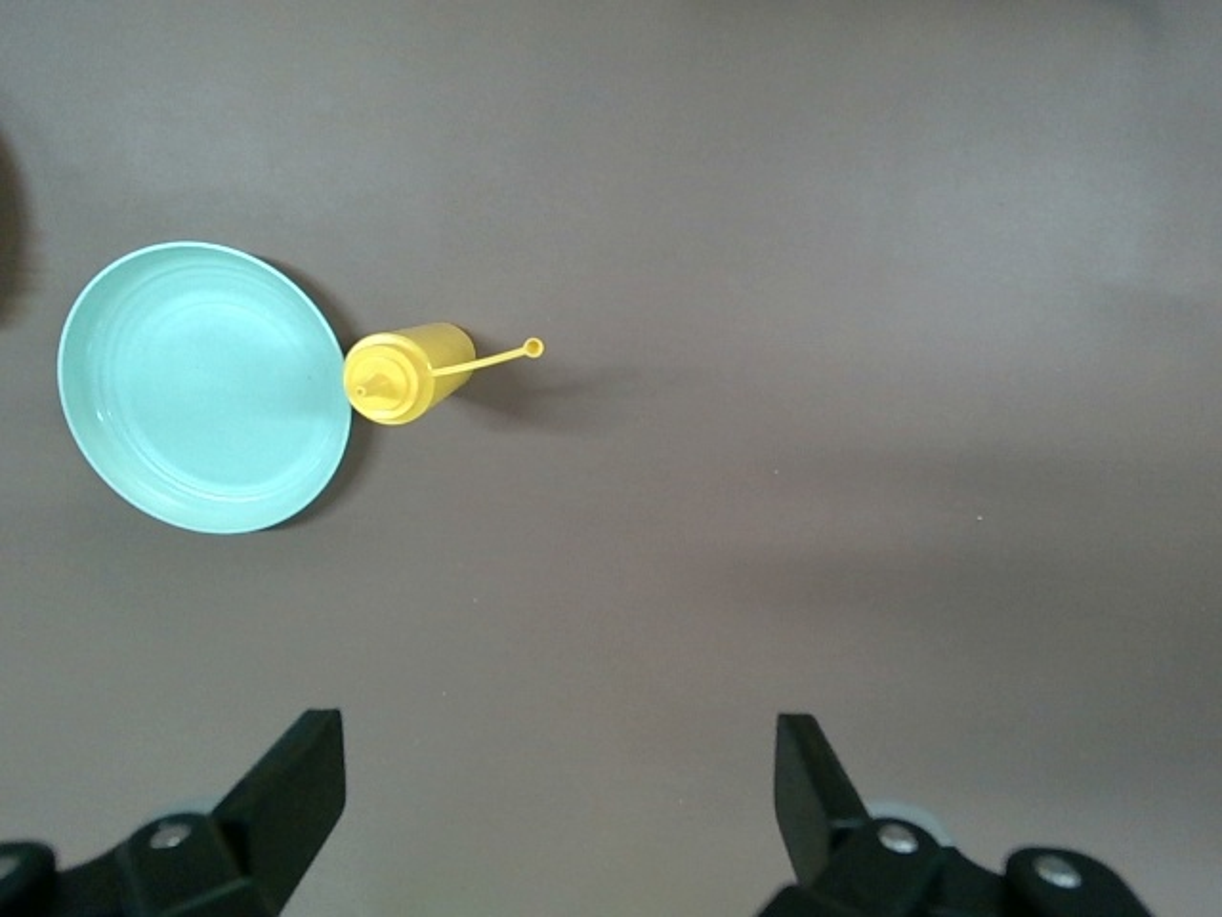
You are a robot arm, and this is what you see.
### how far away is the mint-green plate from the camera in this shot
0.515 metres or so.

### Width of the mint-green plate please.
My estimate is 0.199 metres.

